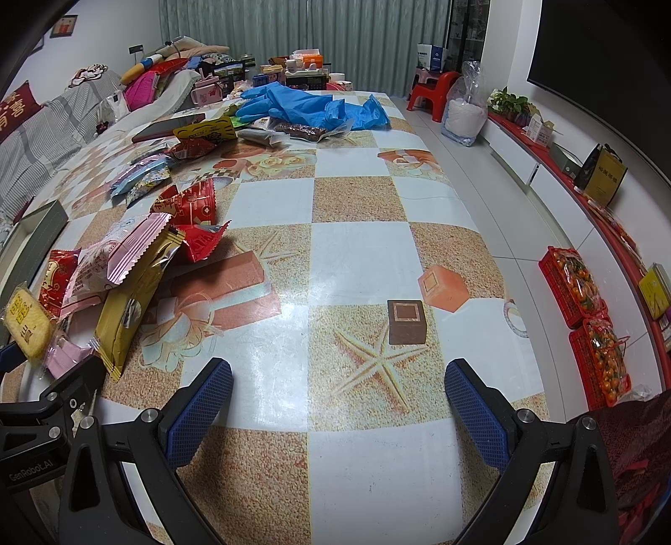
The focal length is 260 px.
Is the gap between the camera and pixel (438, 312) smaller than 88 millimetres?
no

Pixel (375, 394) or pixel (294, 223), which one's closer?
pixel (375, 394)

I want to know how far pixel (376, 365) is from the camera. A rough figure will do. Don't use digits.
one hundred fourteen millimetres

